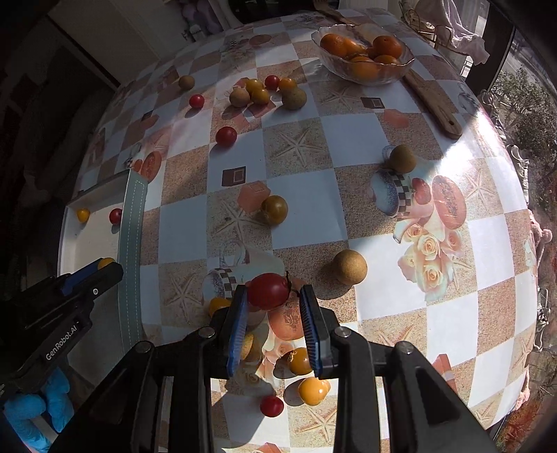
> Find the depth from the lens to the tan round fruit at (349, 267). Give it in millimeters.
139 mm.
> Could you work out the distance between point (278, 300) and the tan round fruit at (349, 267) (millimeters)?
57 mm.
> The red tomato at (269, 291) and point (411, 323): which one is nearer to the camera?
The red tomato at (269, 291).
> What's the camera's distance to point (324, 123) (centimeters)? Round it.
19 cm.
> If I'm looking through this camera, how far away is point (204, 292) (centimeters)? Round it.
19 cm.
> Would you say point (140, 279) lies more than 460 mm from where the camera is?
No.
